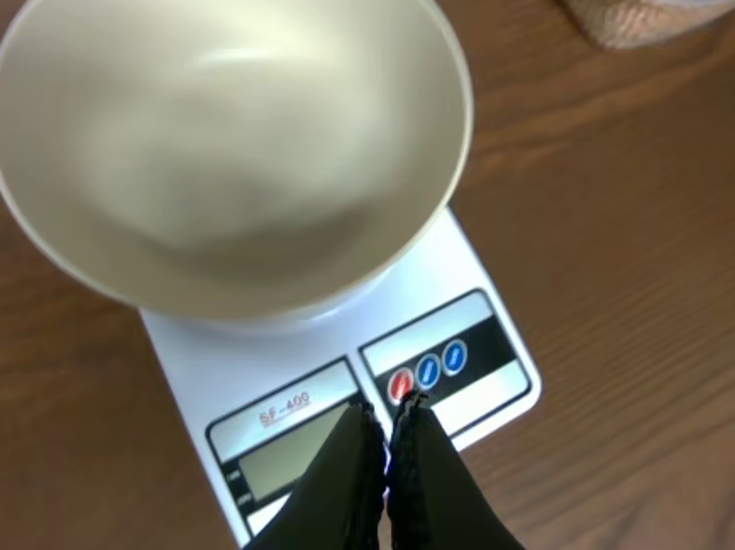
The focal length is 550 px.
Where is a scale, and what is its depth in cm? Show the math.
Location: (419, 332)
Endpoints: (188, 431), (496, 296)
Size in pixels = √((496 - 188)² + (431 - 296)²) = 336 px
Physical size ≈ 15.2 cm
Distance from the camera = focal length · physical size / size in pixels = 550 · 15.2 / 336 = 24.9 cm
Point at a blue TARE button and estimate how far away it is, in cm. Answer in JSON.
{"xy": [458, 347], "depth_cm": 25.8}
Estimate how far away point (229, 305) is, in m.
0.176
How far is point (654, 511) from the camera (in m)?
0.263
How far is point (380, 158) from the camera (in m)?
0.258
